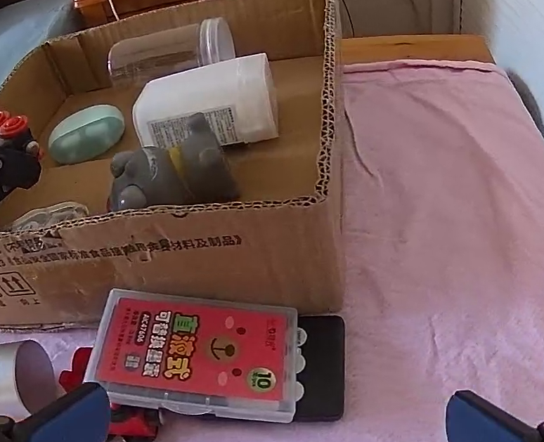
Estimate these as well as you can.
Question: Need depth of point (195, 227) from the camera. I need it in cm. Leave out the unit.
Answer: 20.7

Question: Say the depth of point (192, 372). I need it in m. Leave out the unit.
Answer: 0.208

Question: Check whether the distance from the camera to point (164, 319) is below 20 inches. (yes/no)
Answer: yes

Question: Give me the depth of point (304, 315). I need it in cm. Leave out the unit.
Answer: 24.4

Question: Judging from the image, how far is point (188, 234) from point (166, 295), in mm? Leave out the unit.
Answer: 41

